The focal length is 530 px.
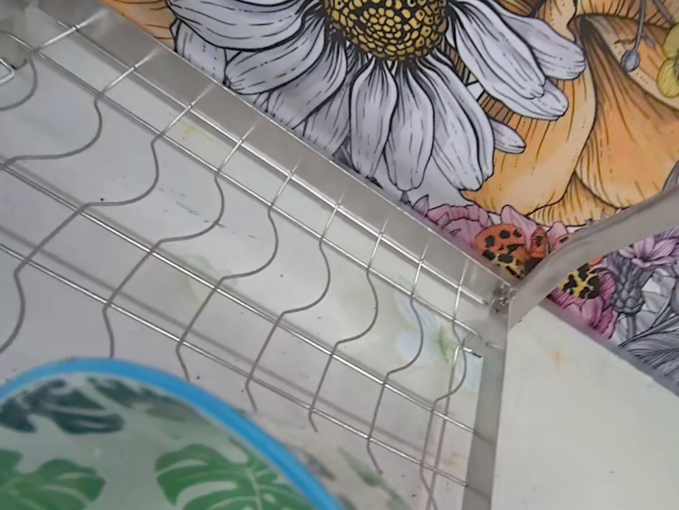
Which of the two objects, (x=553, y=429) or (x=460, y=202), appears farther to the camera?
(x=460, y=202)

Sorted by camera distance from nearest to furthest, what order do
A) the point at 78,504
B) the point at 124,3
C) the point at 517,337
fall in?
the point at 78,504, the point at 517,337, the point at 124,3

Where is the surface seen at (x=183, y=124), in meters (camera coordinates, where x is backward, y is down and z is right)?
(-0.420, -0.079, -0.100)

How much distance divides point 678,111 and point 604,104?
0.211ft

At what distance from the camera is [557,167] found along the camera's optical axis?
49.1cm

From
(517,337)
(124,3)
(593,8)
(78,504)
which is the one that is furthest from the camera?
(124,3)

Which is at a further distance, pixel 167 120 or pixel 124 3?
pixel 124 3

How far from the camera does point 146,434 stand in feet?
0.381

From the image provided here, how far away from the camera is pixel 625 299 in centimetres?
55.5

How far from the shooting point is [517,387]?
17.58 inches

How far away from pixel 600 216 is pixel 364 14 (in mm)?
278

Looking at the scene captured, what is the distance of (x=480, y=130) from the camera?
498 mm

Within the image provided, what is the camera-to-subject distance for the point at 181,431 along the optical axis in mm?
116

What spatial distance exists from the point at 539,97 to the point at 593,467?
315 mm

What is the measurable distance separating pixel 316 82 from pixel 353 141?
5.9cm

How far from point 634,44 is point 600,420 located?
0.316 m

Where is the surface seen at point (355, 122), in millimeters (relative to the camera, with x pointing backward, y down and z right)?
(-539, -113, 21)

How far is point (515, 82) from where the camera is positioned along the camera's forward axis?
18.17 inches

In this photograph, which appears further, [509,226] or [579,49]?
[509,226]

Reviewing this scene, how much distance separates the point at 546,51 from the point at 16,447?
1.465 ft

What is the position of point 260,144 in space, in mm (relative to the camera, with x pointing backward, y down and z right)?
(-420, -70, -50)

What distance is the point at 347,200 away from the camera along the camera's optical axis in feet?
1.370

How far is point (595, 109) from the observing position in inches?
17.76
